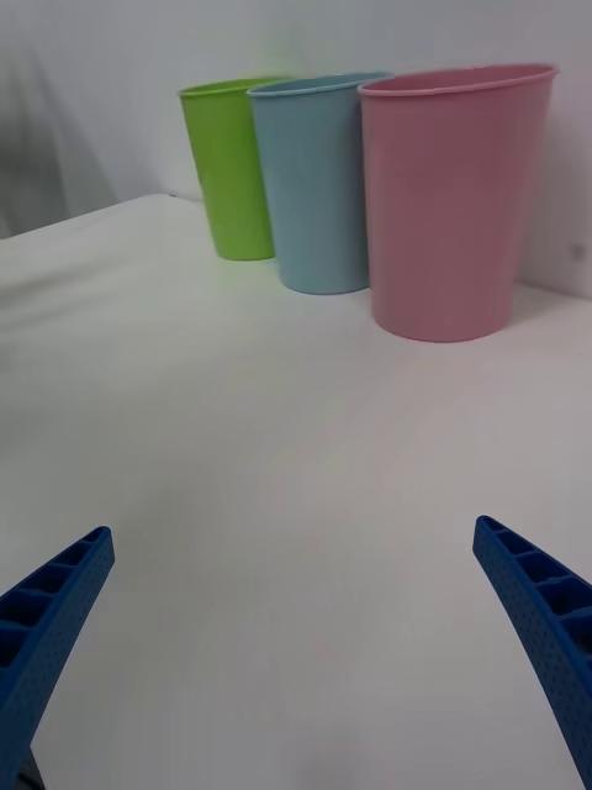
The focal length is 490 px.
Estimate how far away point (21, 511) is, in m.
0.368
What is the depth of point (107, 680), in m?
0.261
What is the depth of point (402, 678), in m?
0.245
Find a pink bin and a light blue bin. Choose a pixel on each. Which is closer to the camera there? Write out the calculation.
Pink bin: at (449, 182), depth ≈ 39.9 cm
Light blue bin: at (308, 146), depth ≈ 50.0 cm
Depths: 39.9 < 50.0
Answer: pink bin
